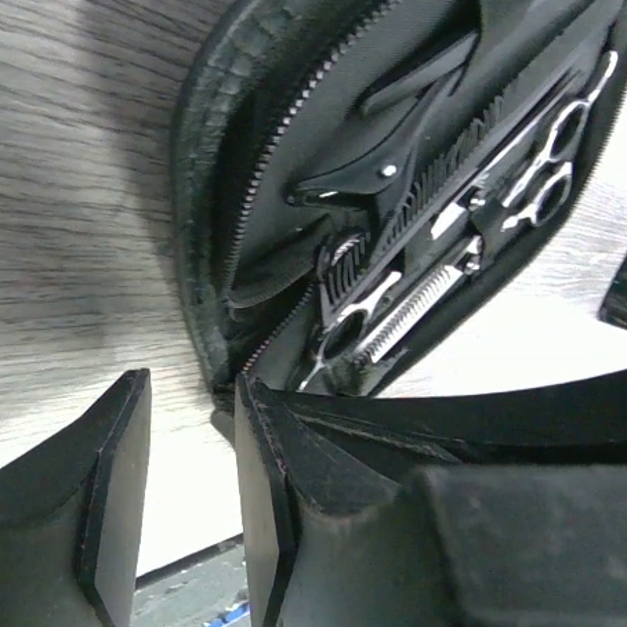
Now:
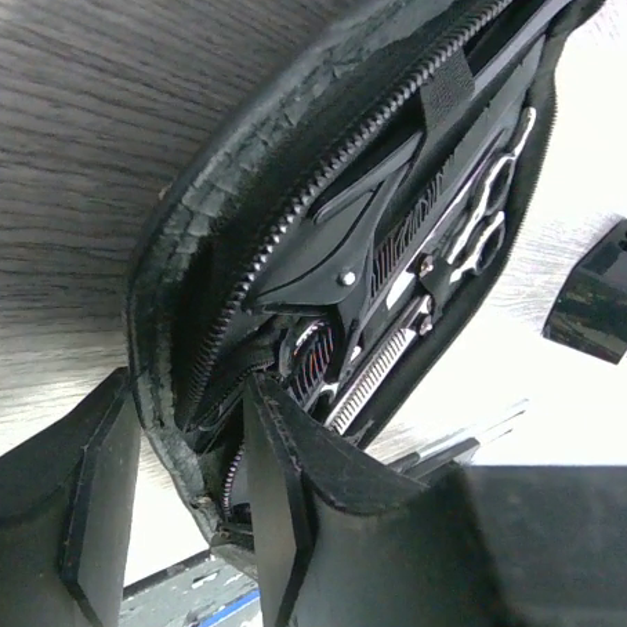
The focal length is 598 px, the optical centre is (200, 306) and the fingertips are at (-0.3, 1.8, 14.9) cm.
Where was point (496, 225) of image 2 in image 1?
[561, 176]
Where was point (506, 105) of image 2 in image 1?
[581, 39]
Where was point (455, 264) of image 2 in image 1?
[511, 209]
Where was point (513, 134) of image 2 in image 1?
[588, 79]
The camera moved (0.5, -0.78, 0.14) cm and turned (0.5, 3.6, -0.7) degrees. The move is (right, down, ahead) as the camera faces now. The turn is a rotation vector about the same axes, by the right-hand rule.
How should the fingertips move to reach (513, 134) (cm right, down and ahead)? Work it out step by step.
Same point in image 1: (588, 79)
Lens distortion: too large to triangulate
Depth by eye ≈ 17.6 cm
Right of the camera = (x − centre x) × depth ÷ focal length = (513 − 200) × 17.6 ÷ 598 = 9.2 cm
Down from the camera = (y − centre y) × depth ÷ focal length = (134 − 306) × 17.6 ÷ 598 = -5.1 cm
From the fingertips = (right, down, depth) − fingertips = (9.2, -5.1, 17.6) − (-0.3, 1.8, 14.9) = (9.5, -6.9, 2.7) cm
If I closed now, would that point be between the fingertips? no
